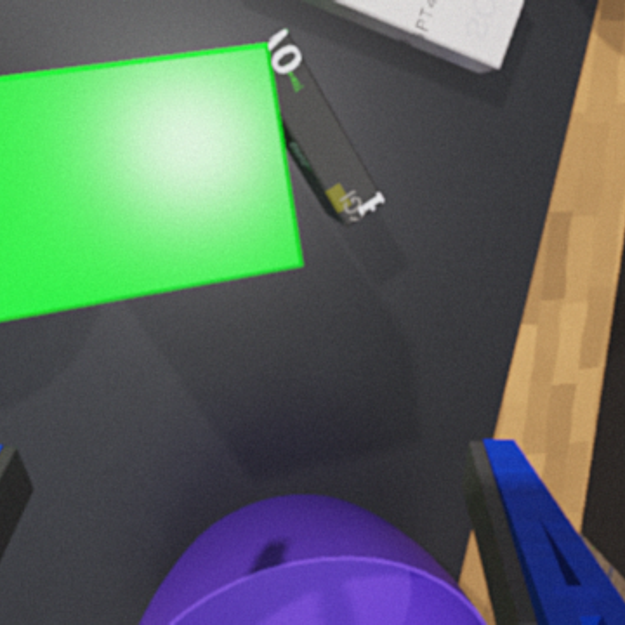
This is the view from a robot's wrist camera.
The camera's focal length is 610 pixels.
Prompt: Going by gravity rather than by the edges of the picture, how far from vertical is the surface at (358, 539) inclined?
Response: 7°.

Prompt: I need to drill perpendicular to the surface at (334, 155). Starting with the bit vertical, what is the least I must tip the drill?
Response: 0°.

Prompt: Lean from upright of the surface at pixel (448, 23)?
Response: 90°.

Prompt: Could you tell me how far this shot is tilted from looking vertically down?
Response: 19°.

